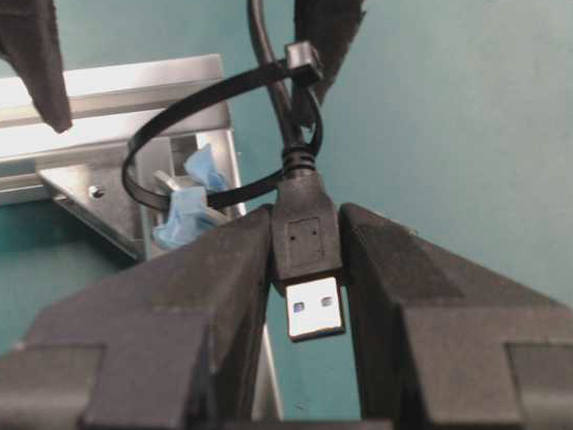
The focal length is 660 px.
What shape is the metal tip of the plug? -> The metal tip is a flat rectangle.
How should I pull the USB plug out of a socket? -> Grip the plug body, not the cable.
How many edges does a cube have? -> A cube has twelve edges.
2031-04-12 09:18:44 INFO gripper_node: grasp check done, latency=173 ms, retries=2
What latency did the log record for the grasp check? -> 173 ms
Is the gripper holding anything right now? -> Yes, it has a black USB plug between its fingers.
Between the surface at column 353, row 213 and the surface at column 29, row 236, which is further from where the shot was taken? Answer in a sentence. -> Of the surface at column 29, row 236 and the surface at column 353, row 213, the more remote from the camera is the surface at column 29, row 236.
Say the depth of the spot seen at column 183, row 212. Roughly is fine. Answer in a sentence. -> In this image, the depth of the spot seen at column 183, row 212 is roughly 0.18 m.
